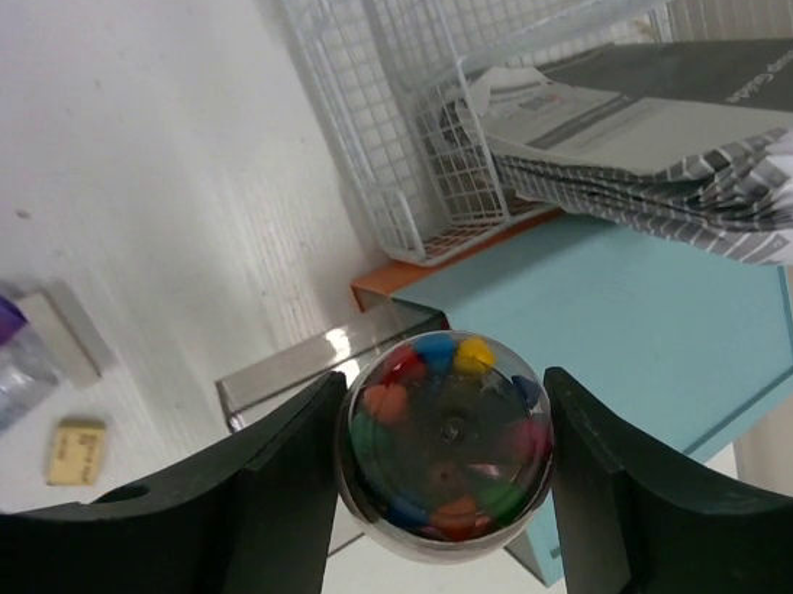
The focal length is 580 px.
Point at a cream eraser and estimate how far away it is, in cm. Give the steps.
Location: (76, 461)
Edge pixels: (71, 484), (81, 420)
Size in pixels = √((81 − 71)² + (484 − 420)²) = 65 px
Real size ≈ 3.4 cm
Depth = focal length × real size ÷ size in pixels = 580 × 3.4 ÷ 65 = 30.3 cm
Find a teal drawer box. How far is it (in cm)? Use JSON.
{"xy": [677, 333], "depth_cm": 32.2}
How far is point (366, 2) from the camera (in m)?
0.360
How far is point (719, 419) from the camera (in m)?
0.348
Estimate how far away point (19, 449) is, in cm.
30.1
